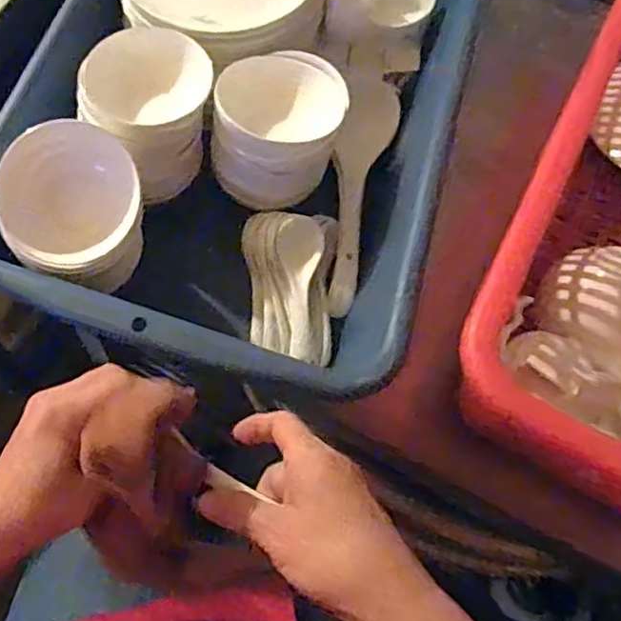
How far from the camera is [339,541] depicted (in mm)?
359

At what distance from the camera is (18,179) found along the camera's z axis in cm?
46.3

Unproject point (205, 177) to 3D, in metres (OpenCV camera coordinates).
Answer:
(-0.110, -0.135, 0.636)

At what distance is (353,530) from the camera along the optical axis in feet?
1.182

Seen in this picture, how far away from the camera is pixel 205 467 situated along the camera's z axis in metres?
0.396

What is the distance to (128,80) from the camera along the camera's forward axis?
0.546 meters

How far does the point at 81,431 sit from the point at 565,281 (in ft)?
1.507

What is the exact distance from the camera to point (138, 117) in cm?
57.1

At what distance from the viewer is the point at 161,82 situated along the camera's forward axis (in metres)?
0.572

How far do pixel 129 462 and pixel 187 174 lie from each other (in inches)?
13.73

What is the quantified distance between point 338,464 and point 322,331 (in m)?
0.246

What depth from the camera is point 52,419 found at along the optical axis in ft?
1.155

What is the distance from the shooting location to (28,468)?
0.349 m

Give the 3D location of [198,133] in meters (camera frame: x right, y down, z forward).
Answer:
(-0.110, -0.170, 0.599)

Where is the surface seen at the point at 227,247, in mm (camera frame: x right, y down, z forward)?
(-88, -65, 644)
